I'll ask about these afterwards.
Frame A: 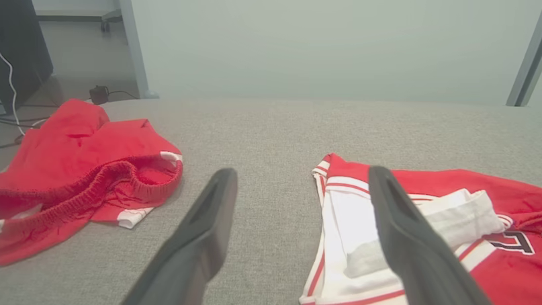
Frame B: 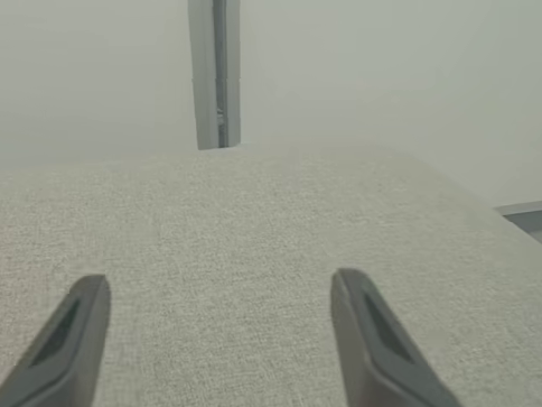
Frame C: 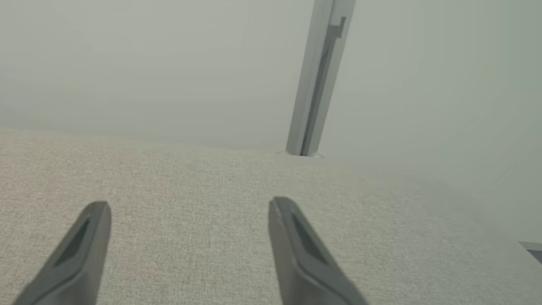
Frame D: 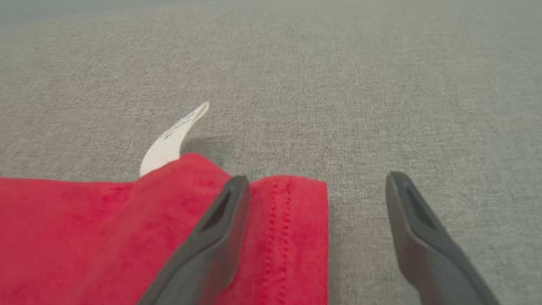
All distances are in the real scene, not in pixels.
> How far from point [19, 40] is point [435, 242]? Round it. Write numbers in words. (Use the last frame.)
thirty-seven centimetres
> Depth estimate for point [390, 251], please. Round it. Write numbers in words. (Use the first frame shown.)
eight centimetres
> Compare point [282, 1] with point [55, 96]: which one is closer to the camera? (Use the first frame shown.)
point [282, 1]
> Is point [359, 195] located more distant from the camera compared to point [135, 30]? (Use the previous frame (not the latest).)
nope
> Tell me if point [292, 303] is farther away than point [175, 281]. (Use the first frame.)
yep
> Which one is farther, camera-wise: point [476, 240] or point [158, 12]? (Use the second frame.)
point [158, 12]
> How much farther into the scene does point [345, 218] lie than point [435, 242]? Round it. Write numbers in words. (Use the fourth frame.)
five centimetres
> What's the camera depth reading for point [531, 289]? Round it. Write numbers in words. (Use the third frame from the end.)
thirty-three centimetres
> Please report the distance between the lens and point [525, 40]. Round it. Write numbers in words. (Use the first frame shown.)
seventy-five centimetres
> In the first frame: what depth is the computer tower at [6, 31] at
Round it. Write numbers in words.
one hundred thirty-eight centimetres
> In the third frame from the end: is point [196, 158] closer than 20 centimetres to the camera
nope
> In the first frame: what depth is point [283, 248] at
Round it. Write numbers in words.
twenty-eight centimetres
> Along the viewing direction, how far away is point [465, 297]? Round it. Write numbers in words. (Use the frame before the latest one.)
thirty-three centimetres
